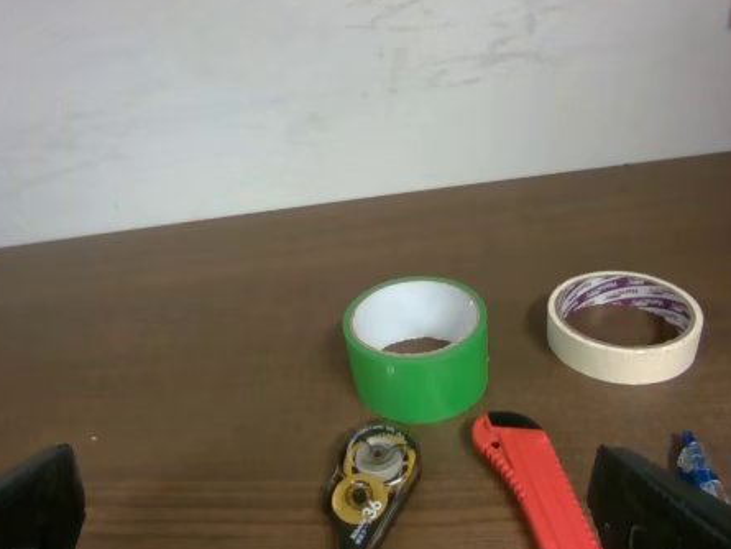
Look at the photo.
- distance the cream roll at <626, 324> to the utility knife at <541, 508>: 17 cm
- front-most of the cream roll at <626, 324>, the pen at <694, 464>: The pen
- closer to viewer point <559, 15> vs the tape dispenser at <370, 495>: The tape dispenser at <370, 495>
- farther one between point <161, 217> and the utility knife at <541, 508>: Point <161, 217>
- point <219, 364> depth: 40 cm
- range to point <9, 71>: 56 cm
